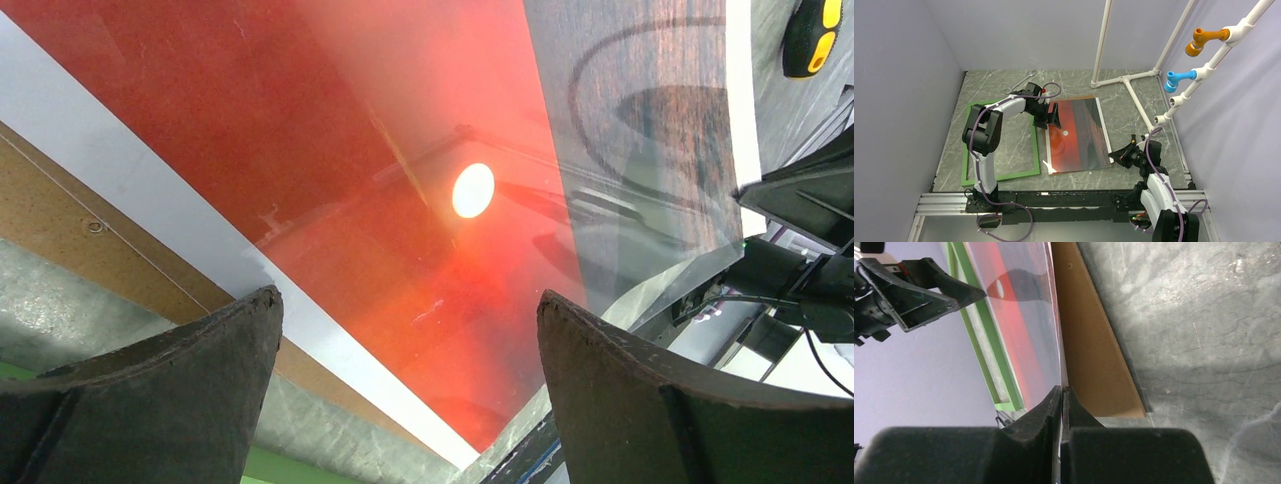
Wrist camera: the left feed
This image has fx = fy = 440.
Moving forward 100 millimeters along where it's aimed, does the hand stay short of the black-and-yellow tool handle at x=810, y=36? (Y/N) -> Y
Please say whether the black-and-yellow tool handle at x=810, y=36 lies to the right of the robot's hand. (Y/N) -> Y
